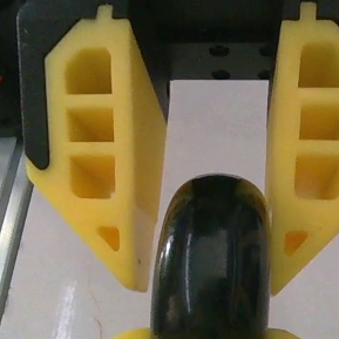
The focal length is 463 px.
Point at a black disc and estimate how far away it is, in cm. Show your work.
Position in the image: (210, 252)
Opposite edges: (151, 298), (267, 304)
Apparent size = sqrt((267 - 151)^2 + (304 - 298)^2) = 116 px
Real size ≈ 1.9 cm
Distance = focal length * real size / apparent size = 463 * 1.9 / 116 = 7.6 cm
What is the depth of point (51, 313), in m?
0.293
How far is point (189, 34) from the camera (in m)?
0.137
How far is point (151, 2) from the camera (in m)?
0.125
